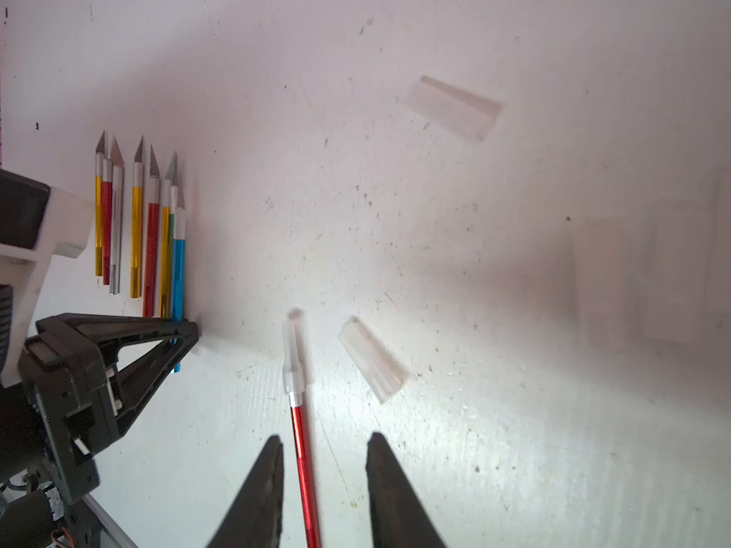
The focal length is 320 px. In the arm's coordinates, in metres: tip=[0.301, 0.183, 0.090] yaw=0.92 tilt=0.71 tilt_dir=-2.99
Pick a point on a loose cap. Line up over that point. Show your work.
Loose cap: pixel (374, 359)
Spot straight below the gripper: (413, 377)
Gap right in the picture ≈ -0.020 m
Gap up in the picture ≈ 0.006 m
Picture right, in the arm's axes = (cos(yaw), sin(yaw)) = (cos(0.92), sin(0.92)) = (0.606, 0.796)
Picture up, in the arm's axes = (-sin(yaw), cos(yaw)) = (-0.796, 0.606)
Move = gap right × picture right + gap up × picture up = -0.020 × (0.606, 0.796) + 0.006 × (-0.796, 0.606) = (-0.017, -0.012) m
Goal = tip + move = (0.301, 0.183) + (-0.017, -0.012) = (0.284, 0.171) m
Length of the move = √((-0.017)² + (-0.012)²) = 0.021 m
Lined up before the move (within 0.02 m)? 0.021 ≥ 0.02, so no
